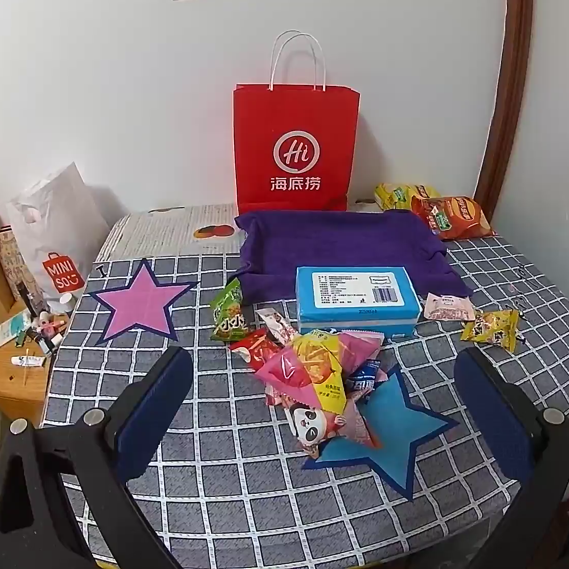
Going straight from the blue box seen at (334, 297) to the red paper bag seen at (294, 134) covers 31.3 cm.
Going straight from the white shopping bag seen at (58, 224) to the green packet seen at (231, 327) covers 45.2 cm.
Seen from the camera, the blue box lies at a depth of 38.8 cm.
